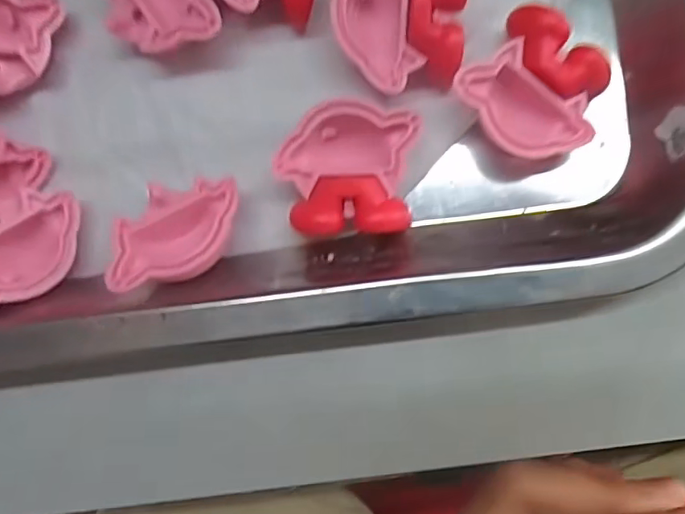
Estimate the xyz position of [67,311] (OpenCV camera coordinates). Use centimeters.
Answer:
(-7.2, 1.5, 15.3)

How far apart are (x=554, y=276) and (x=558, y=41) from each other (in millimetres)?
60

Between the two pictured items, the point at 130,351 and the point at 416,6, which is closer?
the point at 416,6

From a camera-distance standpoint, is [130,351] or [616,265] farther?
[130,351]

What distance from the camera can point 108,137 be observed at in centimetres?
16.0

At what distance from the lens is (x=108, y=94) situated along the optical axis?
6.34 inches

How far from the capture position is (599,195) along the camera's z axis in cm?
14.8

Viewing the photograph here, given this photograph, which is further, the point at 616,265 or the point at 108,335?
the point at 108,335

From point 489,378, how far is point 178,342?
0.292 feet

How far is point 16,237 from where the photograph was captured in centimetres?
15.1

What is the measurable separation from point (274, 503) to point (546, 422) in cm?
21.2

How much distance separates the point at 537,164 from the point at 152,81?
0.378 ft

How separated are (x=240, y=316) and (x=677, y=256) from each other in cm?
11.7

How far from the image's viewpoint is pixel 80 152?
0.527ft

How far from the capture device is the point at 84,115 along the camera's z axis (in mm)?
162

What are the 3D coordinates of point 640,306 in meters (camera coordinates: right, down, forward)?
(0.084, 0.014, 0.147)

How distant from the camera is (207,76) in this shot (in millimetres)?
159

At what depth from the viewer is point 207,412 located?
6.44 inches

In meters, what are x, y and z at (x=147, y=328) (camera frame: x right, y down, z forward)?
(-0.054, 0.020, 0.159)

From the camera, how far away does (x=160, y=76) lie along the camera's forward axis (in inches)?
6.28

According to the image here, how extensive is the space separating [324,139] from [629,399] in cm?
11.2
